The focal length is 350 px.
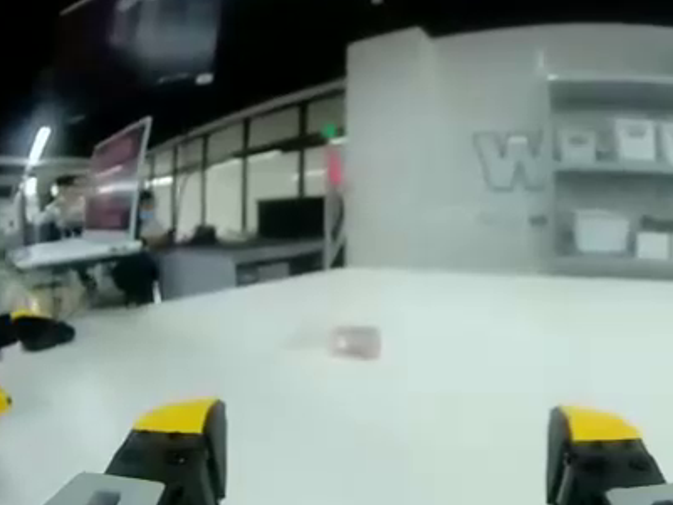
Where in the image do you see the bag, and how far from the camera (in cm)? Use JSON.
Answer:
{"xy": [354, 341], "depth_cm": 48.0}

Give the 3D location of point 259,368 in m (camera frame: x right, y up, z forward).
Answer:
(-0.095, -0.139, 0.405)

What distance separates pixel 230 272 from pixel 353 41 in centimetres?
240.6

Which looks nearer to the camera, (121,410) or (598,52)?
(121,410)

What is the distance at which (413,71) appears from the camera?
2666mm

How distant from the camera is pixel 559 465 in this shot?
0.225 feet

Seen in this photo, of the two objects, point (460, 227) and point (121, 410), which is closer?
point (121, 410)

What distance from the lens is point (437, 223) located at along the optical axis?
9.046ft

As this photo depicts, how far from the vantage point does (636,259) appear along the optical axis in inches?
64.25

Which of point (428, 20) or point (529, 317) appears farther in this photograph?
point (428, 20)

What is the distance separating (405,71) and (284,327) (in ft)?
9.115

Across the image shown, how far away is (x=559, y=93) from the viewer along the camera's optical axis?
1.833 meters

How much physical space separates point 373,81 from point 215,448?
317.2cm

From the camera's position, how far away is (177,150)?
16.945ft

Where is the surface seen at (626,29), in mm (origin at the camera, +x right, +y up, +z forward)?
(2279, 1828, 1696)

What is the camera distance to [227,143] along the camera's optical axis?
15.012 feet

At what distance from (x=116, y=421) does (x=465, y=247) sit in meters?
2.705

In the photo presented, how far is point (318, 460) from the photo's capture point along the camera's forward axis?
0.751 ft
